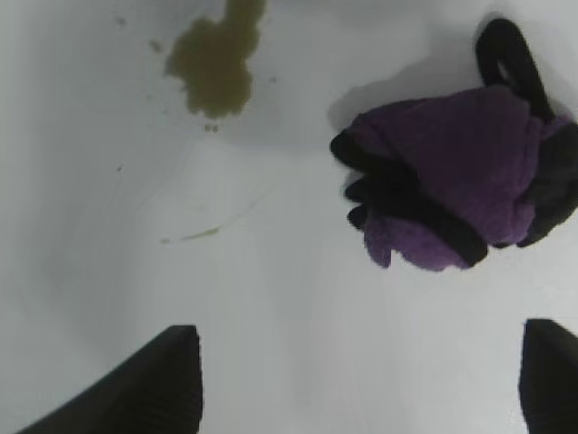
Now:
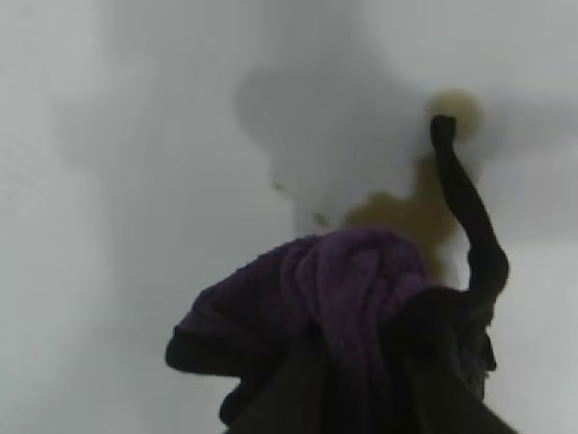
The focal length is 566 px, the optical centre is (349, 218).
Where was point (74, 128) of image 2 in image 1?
out of view
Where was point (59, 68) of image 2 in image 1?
out of view
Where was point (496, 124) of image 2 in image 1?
out of view
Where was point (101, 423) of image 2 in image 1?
[0, 245]
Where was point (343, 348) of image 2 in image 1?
moved
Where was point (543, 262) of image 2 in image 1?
[317, 68]
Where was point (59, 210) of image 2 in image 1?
out of view
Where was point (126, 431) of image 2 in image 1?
[22, 248]
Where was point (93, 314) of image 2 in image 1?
out of view
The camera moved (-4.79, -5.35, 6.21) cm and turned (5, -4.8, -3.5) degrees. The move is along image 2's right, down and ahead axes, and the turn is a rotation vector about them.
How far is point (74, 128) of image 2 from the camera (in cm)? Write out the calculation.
Match in image 1: out of view, so can't triangulate
Depth ≈ 20.8 cm
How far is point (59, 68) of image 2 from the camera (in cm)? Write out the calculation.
Match in image 1: out of view, so can't triangulate
Depth ≈ 20.5 cm
